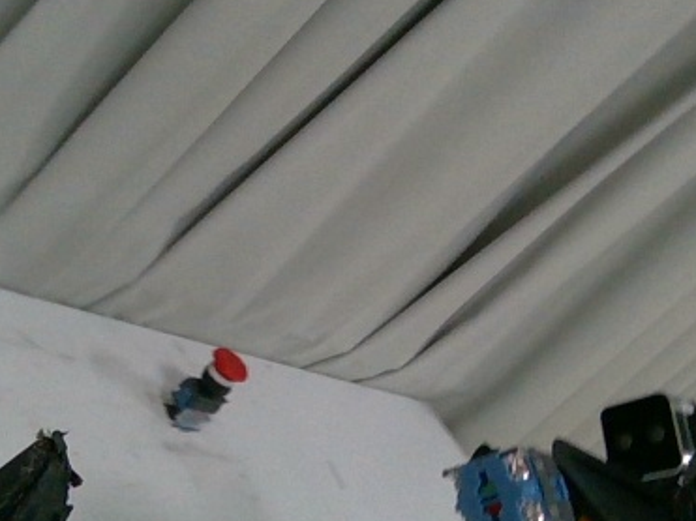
Tell me by how much the spot at pixel (479, 253) is farther from the camera than the spot at pixel (229, 478).
A. 12 centimetres
B. 44 centimetres
C. 23 centimetres
Answer: C
Tell me the distance from the viewpoint to the spot at pixel (439, 167).
A. 74 centimetres
B. 51 centimetres
Answer: A
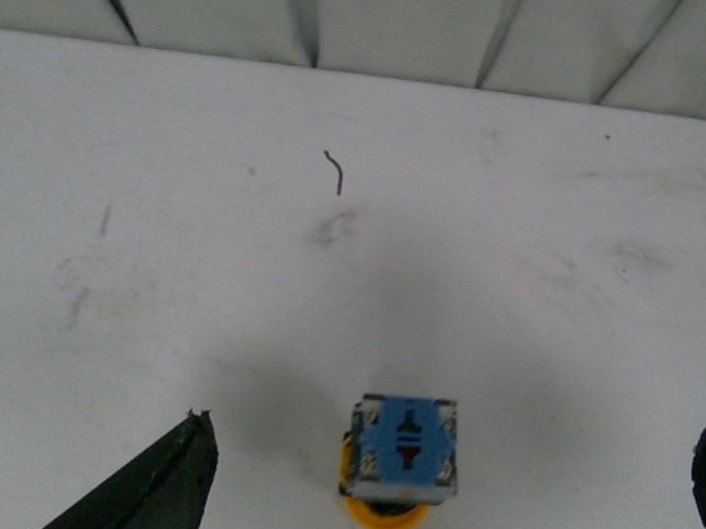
Tell me by how much the spot at pixel (21, 24) is farther from the camera than the spot at pixel (626, 426).
A. 12 centimetres
B. 25 centimetres
C. 3 centimetres
D. 5 centimetres
Answer: A
Tell me the distance from the viewpoint to the spot at pixel (146, 113).
A. 63 centimetres
B. 37 centimetres
C. 109 centimetres
D. 21 centimetres
Answer: B
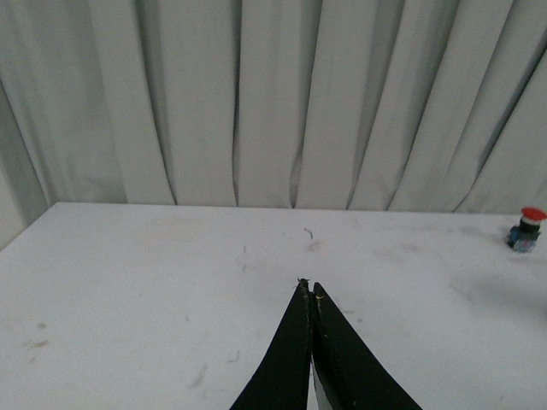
Tell me the distance from the viewpoint to the spot at pixel (171, 44).
A. 51 centimetres
B. 29 centimetres
Answer: A
